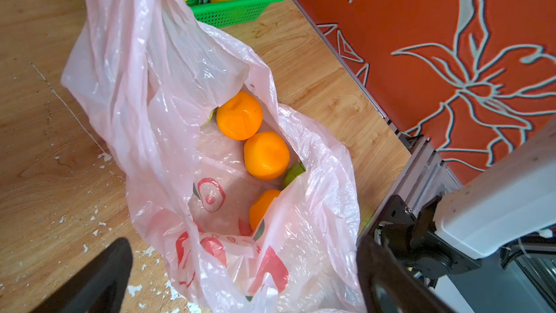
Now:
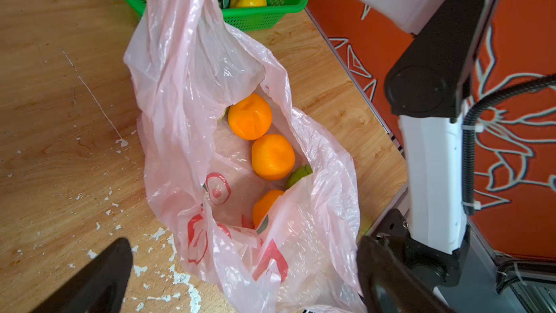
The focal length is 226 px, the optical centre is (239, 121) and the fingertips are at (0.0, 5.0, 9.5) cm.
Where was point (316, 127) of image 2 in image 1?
[306, 123]
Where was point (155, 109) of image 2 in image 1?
[114, 133]
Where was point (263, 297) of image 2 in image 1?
out of view
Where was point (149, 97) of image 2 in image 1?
[103, 122]
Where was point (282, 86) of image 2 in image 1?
[267, 85]
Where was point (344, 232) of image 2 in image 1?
[342, 232]
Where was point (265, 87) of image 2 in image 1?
[250, 86]
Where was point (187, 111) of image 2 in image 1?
[161, 126]
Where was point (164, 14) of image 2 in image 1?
[107, 23]
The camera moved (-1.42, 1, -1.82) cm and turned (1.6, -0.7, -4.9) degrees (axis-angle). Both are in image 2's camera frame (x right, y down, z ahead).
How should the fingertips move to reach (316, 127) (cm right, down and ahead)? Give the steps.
Match in image 1: (306, 123)
Lens distortion: small
With the camera's turn undone = (306, 123) rotated by (-1.6, 0.7, 4.9) degrees = (308, 135)
Disparity in x = 308 − 316 = -8 px, too small to triangulate
Depth ≈ 28.6 cm
Right of the camera = (x − centre x) × depth / focal length = (316 − 239) × 28.6 / 226 = 9.7 cm
Down from the camera = (y − centre y) × depth / focal length = (127 − 121) × 28.6 / 226 = 0.8 cm
Offset = (right, down, depth) − fingertips = (9.7, 0.8, 28.6) − (0.0, 5.0, 9.5) = (9.7, -4.2, 19.1) cm
Between the fingers? no
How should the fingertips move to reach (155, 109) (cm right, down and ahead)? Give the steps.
Match in image 1: (114, 133)
Lens distortion: small
With the camera's turn undone = (114, 133) rotated by (-1.6, 0.7, 4.9) degrees = (117, 129)
Disparity in x = 117 − 155 = -38 px
Pixels from centre = 117 − 239 = -122 px
Depth = (focal length × move right − pixels from centre × move ahead) / disparity = (226 × (-1.42) − (-122) × (-1.82)) / (-38) = (-320.92 − 222.04) / (-38) = -542.96 / (-38) = 14.3 cm
Right of the camera = (x − centre x) × depth / focal length = (155 − 239) × 14.3 / 226 = -5.3 cm
Down from the camera = (y − centre y) × depth / focal length = (109 − 121) × 14.3 / 226 = -0.8 cm
Offset = (right, down, depth) − fingertips = (-5.3, -0.8, 14.3) − (0.0, 5.0, 9.5) = (-5.3, -5.8, 4.8) cm
Between the fingers? no
